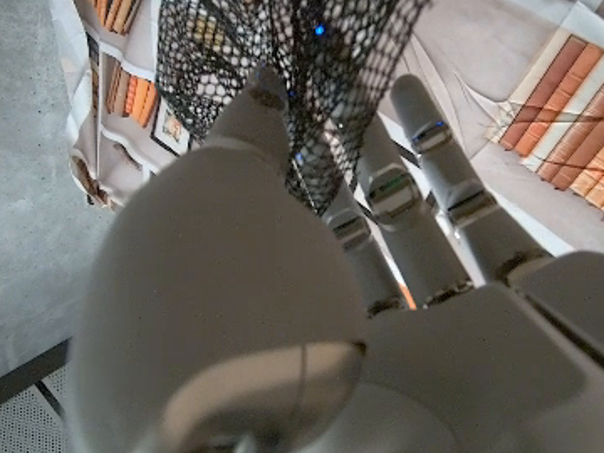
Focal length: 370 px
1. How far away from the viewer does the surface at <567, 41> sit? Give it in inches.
Around 11.9in.
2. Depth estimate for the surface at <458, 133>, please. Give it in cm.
37.8cm.
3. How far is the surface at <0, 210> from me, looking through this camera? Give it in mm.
Roughly 928mm from the viewpoint.
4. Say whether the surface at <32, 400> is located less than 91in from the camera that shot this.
yes
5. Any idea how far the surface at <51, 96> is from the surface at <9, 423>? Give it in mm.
Approximately 873mm.
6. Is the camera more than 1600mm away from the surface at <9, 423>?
no
